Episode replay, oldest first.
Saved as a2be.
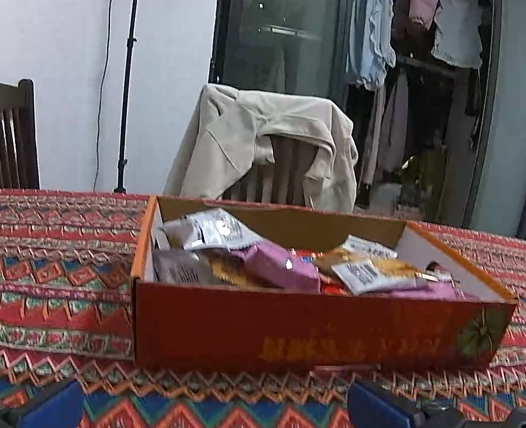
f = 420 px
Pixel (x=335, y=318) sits 28.0 cm from the camera.
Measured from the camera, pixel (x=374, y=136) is 328.6 cm away.
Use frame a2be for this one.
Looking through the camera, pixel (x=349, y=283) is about 34.1 cm away.
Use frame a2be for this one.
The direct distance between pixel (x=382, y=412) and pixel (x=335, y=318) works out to 17.7 cm.
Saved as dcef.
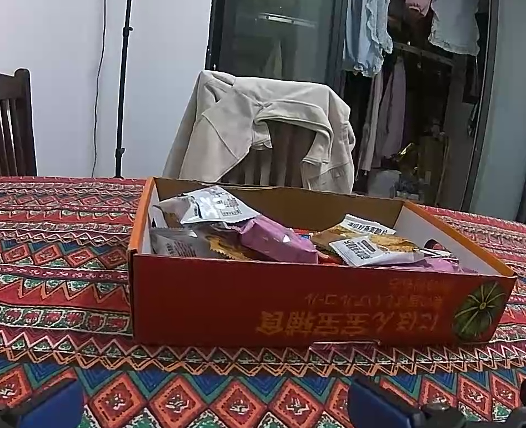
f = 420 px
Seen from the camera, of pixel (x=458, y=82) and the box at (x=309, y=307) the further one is pixel (x=458, y=82).
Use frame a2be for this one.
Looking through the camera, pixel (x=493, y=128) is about 233.3 cm away.
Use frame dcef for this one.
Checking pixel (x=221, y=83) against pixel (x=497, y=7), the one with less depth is pixel (x=221, y=83).
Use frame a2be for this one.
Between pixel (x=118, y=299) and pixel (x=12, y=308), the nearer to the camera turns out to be pixel (x=12, y=308).
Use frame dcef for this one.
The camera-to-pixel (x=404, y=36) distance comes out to 303.3 cm.
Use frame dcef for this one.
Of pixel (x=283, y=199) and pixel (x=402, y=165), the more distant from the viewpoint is pixel (x=402, y=165).
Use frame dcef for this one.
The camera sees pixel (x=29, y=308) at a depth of 29.1 cm.
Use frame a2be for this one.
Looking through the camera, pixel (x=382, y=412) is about 10.4 cm away.
